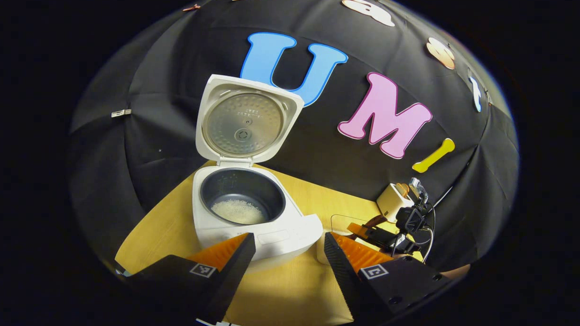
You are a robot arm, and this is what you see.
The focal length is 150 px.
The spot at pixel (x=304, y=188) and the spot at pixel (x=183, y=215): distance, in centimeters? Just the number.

52.6

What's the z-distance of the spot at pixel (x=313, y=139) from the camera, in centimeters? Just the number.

57.1

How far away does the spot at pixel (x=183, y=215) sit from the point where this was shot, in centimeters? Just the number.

33.7

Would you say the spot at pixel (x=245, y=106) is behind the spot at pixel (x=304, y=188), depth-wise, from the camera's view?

no

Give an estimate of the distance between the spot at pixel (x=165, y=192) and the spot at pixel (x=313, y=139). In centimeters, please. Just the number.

80.9

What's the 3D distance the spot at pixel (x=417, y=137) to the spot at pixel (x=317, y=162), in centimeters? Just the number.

48.2

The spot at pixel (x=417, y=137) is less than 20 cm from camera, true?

no

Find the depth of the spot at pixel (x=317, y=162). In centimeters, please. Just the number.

64.7

